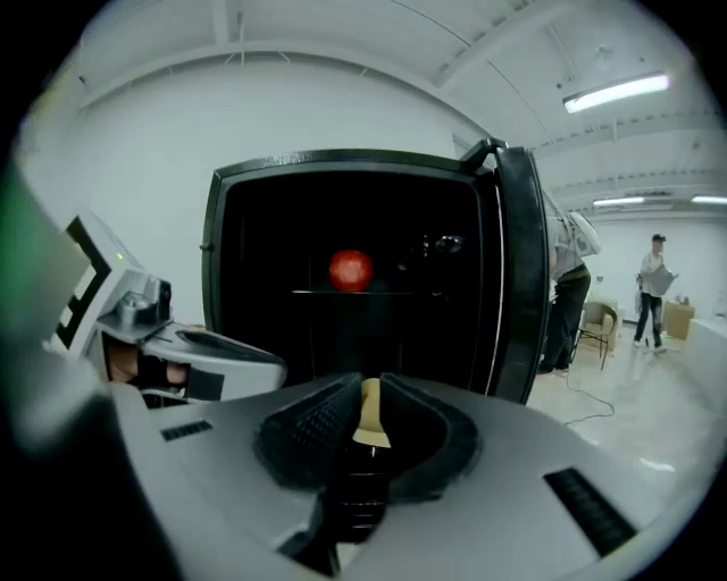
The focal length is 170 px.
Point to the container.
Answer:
[370,415]

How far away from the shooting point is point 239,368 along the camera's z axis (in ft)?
0.28

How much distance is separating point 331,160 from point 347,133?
1103mm

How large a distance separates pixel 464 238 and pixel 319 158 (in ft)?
0.64

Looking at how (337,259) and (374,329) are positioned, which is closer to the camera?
(337,259)

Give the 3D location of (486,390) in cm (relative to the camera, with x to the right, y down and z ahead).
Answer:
(14.8, 12.6, 16.7)

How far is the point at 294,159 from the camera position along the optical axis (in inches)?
6.25

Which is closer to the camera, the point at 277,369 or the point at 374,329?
the point at 277,369

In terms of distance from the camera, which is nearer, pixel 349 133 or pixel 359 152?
pixel 359 152

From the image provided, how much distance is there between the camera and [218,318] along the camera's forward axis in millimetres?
171

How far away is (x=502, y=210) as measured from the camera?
14.3cm

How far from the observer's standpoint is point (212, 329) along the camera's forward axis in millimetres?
170

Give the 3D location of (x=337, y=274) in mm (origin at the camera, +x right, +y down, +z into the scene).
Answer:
(-47, -25, 276)

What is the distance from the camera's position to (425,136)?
3.679 ft

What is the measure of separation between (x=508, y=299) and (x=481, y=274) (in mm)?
42

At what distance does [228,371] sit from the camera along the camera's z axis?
8.2 centimetres

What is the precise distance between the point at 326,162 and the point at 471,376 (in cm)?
30.6

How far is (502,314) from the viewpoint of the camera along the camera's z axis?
0.506 ft
